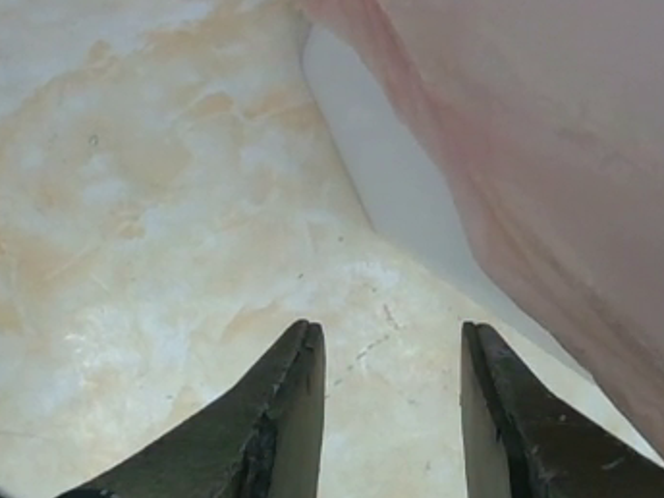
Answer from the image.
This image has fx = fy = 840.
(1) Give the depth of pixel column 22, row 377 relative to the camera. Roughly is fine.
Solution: 26 cm
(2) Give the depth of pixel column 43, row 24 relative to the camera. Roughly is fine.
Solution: 24 cm
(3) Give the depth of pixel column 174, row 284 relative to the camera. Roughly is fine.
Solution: 27 cm
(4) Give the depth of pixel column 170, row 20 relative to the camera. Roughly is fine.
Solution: 25 cm
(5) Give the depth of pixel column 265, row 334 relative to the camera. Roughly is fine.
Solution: 28 cm
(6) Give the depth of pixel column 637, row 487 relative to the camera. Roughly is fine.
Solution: 8 cm
